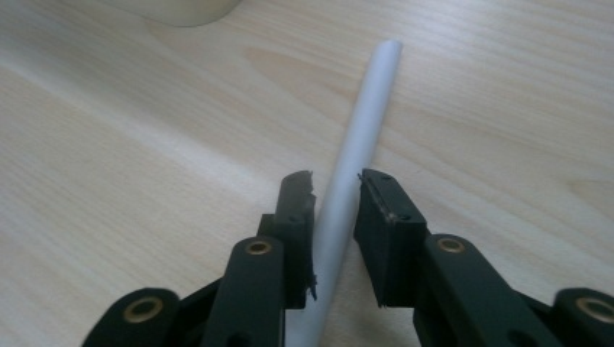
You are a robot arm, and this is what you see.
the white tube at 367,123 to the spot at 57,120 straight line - 5.4 inches.
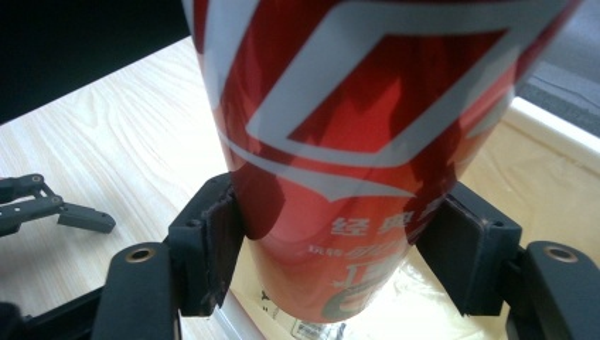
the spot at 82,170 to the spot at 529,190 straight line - 15.0 inches.
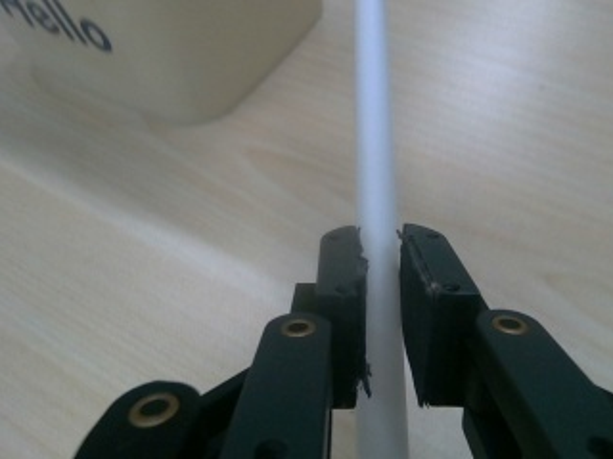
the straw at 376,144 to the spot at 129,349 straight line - 4.6 inches.
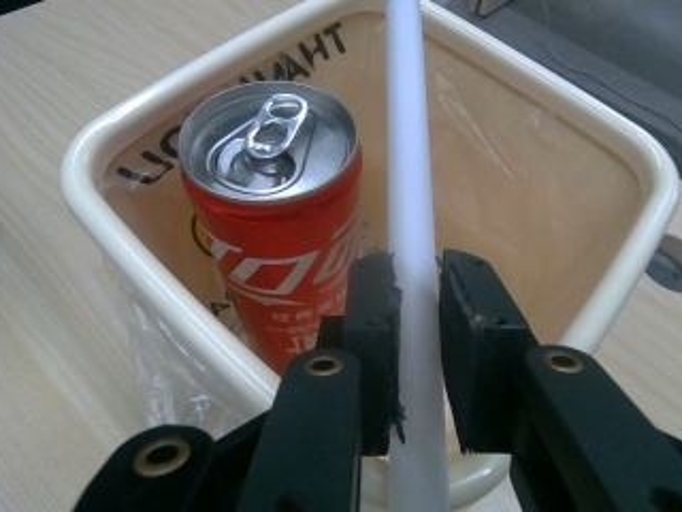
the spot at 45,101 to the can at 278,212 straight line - 12.9 inches.
